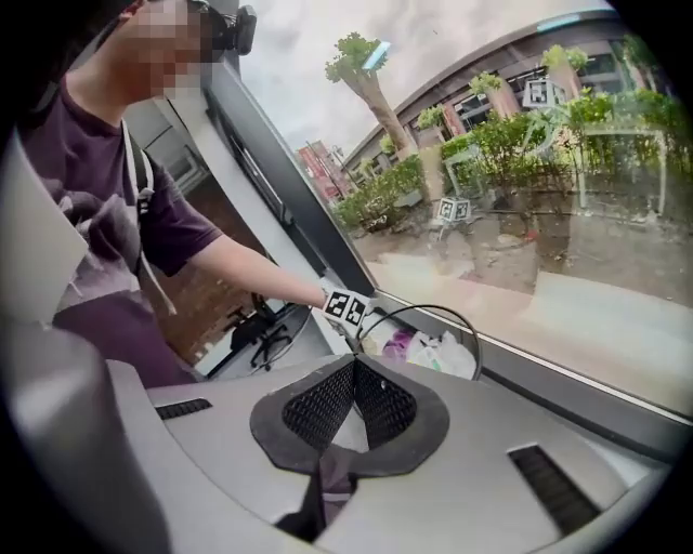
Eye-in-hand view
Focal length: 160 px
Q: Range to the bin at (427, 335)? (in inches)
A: 12.3 in or so.
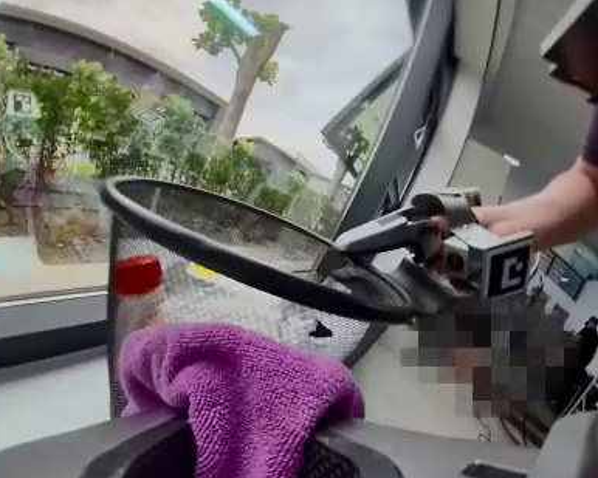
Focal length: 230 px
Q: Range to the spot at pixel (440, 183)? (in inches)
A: 71.5 in or so.
